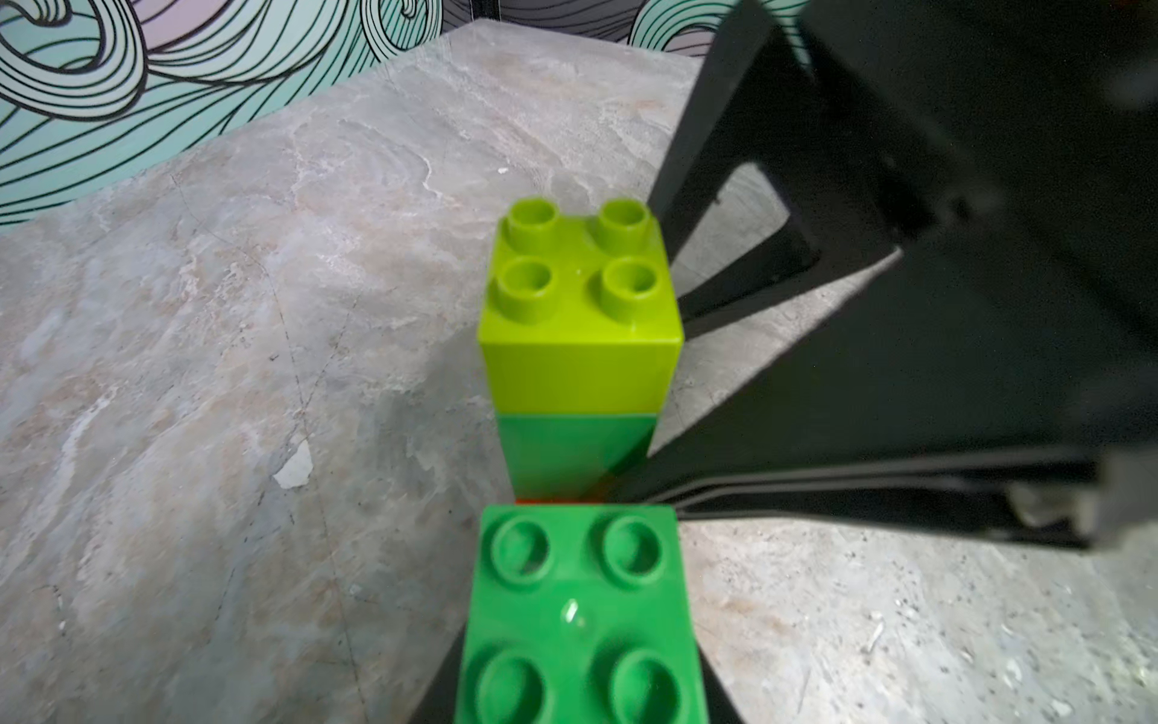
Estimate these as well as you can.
The lime brick at [581, 330] has a width of 3.0 cm.
